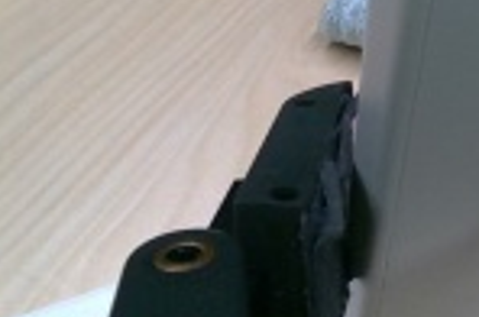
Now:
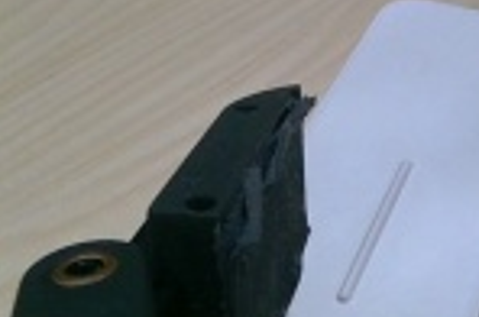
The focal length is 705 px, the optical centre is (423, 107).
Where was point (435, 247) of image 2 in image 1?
out of view
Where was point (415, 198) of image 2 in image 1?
out of view
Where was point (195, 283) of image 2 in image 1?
on the gripper
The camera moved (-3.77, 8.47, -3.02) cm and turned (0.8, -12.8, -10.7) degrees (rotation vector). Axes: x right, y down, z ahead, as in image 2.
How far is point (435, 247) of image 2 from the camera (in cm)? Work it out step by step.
Same point in image 1: out of view, so can't triangulate
Depth by eye ~ 21.0 cm
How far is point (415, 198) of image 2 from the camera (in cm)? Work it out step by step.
Same point in image 1: out of view, so can't triangulate
Depth by eye ~ 22.2 cm
